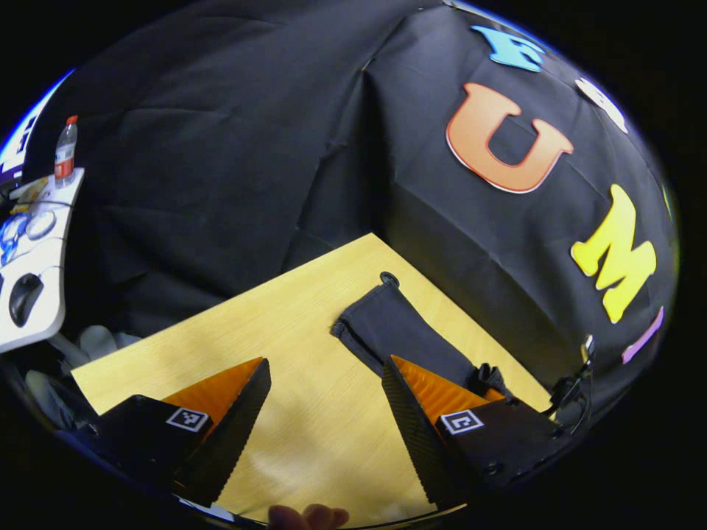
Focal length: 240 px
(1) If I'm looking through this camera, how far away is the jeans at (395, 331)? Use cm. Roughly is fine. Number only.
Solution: 47
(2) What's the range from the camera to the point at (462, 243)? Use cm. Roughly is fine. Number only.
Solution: 60
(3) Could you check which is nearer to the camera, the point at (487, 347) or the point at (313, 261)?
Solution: point at (313, 261)
